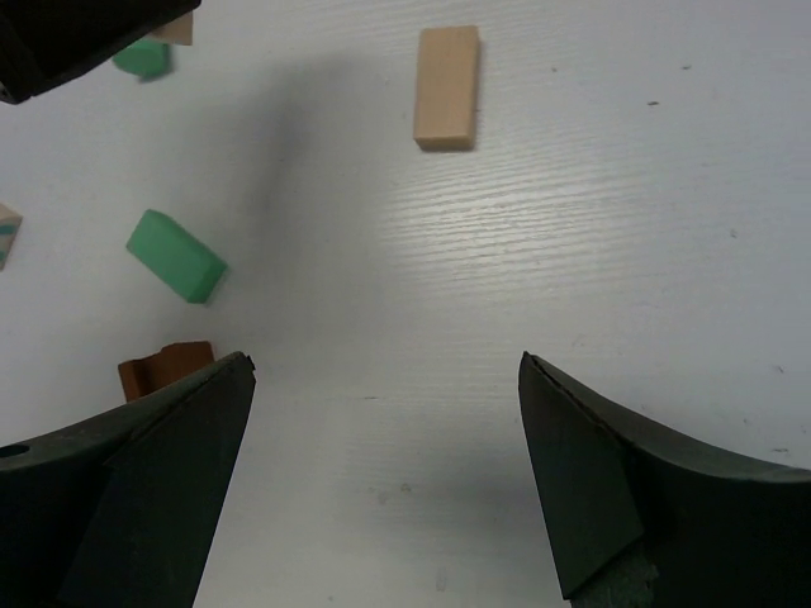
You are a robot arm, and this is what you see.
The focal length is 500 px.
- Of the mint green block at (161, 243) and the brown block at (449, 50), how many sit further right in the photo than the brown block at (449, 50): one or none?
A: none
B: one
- A
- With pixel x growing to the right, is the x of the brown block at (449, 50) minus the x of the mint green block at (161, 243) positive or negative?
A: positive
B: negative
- A
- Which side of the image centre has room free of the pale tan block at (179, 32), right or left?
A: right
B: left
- A
